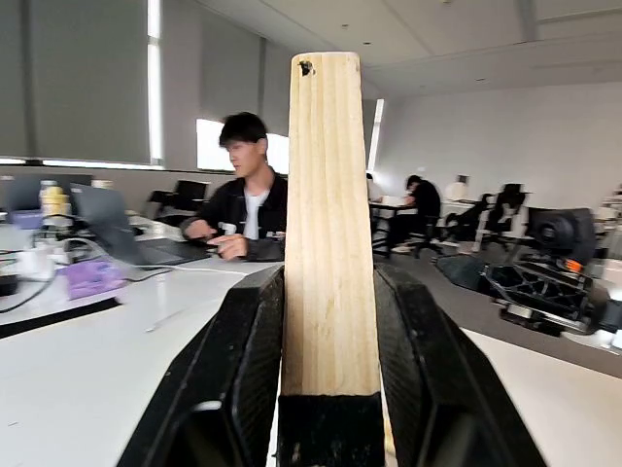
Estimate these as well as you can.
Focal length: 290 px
(1) I'd like the distance from the camera to pixel column 350, row 161.
Solution: Roughly 0.106 m from the viewpoint.
(2) Depth to pixel column 298, row 230, please.
Solution: About 0.099 m.
(3) Check: pixel column 368, row 305 nearer than 0.06 m to camera? Write 1 for yes and 0 for no.
Solution: 0
(4) Could you check if pixel column 515, row 420 is closer to the camera than 0.1 m? Write 1 for yes and 0 for no.
Solution: 1
(5) Determine whether pixel column 568, row 324 or pixel column 335, row 374 is closer to the camera.
Solution: Pixel column 335, row 374 is closer.
(6) How far from pixel column 350, row 161 is pixel column 307, row 65?
Solution: Close to 0.046 m.
(7) Is pixel column 307, row 65 out past 0.28 m from the camera? Write 1 for yes and 0 for no.
Solution: 0
